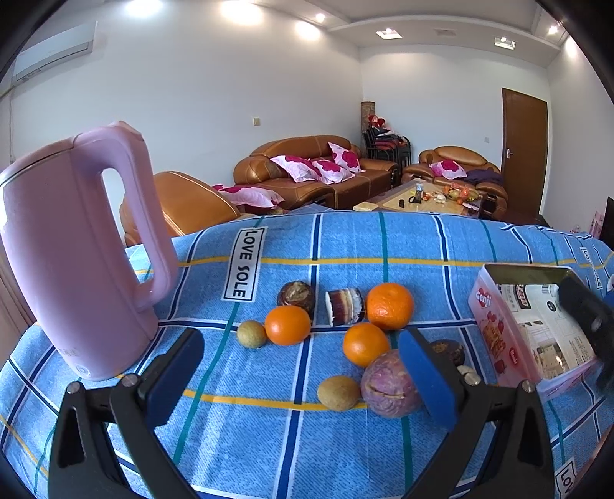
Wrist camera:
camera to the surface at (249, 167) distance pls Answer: approximately 2.14 m
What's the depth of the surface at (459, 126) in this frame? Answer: approximately 2.70 m
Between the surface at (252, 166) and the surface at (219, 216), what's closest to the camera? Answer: the surface at (219, 216)
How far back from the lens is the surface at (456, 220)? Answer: approximately 0.26 m
